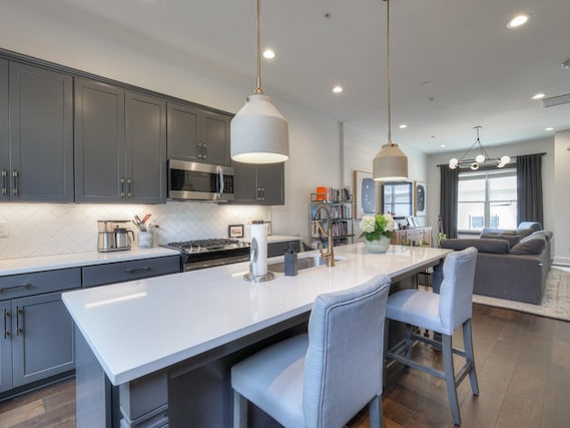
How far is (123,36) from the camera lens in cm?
298

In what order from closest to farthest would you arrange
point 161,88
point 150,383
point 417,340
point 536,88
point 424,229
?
point 150,383 < point 417,340 < point 161,88 < point 536,88 < point 424,229

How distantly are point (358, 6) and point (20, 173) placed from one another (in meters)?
3.02

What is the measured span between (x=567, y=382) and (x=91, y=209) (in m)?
4.27

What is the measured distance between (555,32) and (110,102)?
4.33 m

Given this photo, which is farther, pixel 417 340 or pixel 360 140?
pixel 360 140

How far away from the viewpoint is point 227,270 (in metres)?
1.96

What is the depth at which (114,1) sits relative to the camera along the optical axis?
2484 mm

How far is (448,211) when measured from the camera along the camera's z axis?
834 cm

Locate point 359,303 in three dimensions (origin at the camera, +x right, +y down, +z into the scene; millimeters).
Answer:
(251, 299, 964)

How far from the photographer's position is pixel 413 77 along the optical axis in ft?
12.4

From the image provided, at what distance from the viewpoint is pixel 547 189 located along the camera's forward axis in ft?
22.6

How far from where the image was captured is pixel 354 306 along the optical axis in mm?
948

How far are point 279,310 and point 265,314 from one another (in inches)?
2.8

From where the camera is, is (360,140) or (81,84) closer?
(81,84)

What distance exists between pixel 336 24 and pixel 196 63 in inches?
68.4

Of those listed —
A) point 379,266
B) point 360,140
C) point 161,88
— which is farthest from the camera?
point 360,140

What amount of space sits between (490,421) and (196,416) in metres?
1.77

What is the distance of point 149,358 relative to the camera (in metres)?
0.81

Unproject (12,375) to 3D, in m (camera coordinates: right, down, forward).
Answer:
(-1.88, 1.12, 2.09)

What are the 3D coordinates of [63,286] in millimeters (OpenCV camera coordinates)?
(-1656, 542, 2253)

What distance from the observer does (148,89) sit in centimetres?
304
